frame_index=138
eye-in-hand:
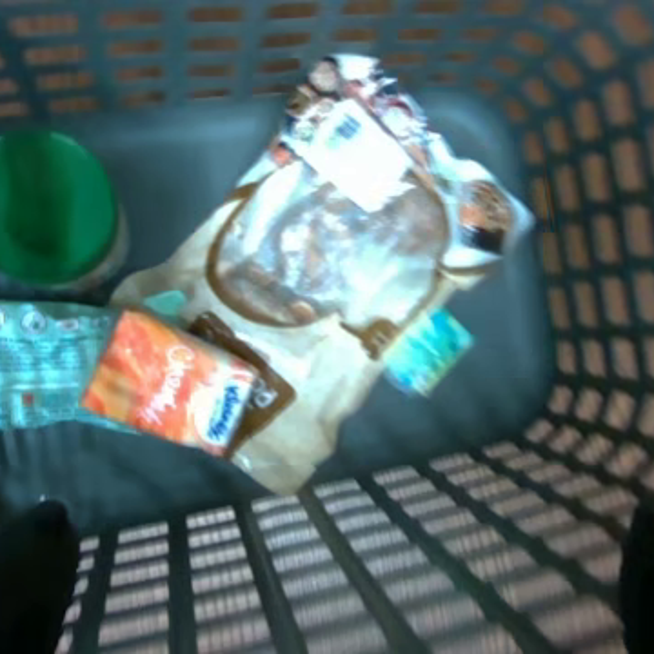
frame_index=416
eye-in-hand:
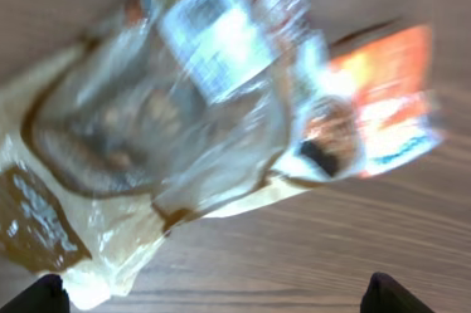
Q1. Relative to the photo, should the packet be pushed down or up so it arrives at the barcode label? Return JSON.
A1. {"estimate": "up"}

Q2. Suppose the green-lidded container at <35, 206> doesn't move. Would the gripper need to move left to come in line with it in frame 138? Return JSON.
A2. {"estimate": true}

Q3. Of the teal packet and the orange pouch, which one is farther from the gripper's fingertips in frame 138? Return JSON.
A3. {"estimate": "teal packet"}

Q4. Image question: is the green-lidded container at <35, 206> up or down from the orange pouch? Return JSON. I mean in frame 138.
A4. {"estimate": "up"}

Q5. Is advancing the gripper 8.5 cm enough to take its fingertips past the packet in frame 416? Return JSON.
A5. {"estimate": false}

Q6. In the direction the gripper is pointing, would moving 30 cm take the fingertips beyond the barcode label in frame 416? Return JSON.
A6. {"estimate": true}

